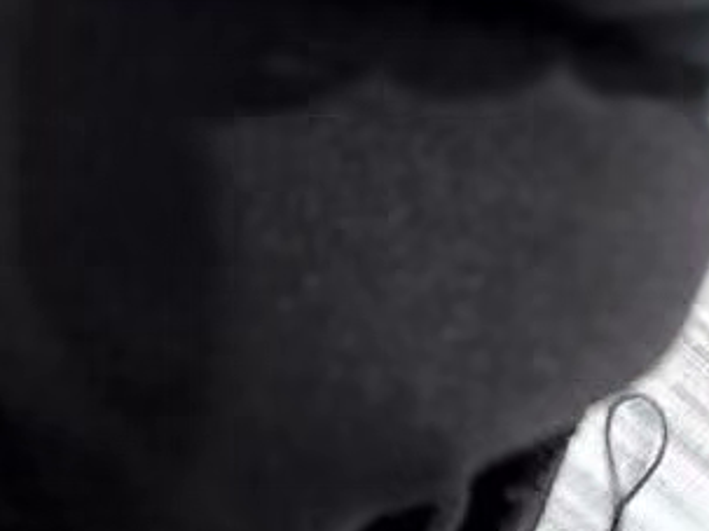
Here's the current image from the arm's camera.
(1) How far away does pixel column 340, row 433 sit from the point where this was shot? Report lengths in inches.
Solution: 2.5 in.
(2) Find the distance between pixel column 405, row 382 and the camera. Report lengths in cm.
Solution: 6.4 cm.
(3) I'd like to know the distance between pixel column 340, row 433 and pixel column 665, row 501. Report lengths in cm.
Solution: 94.8 cm.
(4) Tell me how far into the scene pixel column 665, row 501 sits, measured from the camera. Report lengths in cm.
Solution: 90.1 cm.
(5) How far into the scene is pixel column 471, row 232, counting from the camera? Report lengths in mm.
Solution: 66 mm.
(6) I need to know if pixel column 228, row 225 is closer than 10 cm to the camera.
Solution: Yes.
